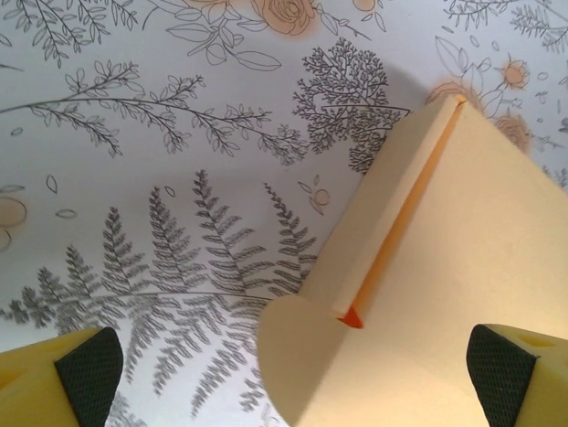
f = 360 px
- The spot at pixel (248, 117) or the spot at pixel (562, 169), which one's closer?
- the spot at pixel (248, 117)
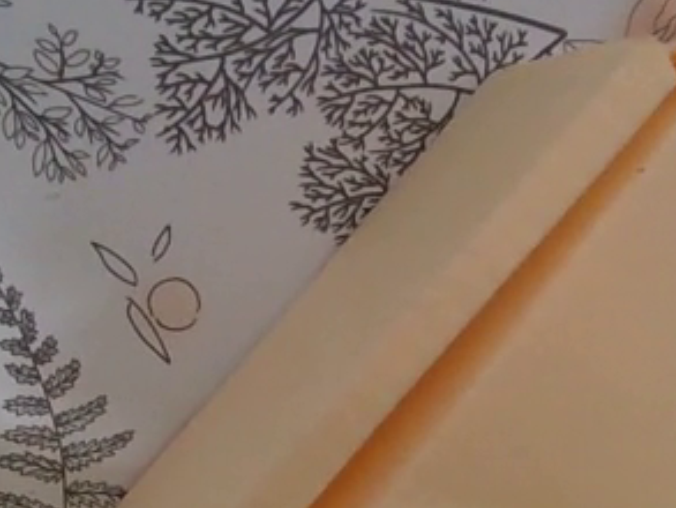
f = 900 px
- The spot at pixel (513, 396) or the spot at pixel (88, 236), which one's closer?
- the spot at pixel (513, 396)
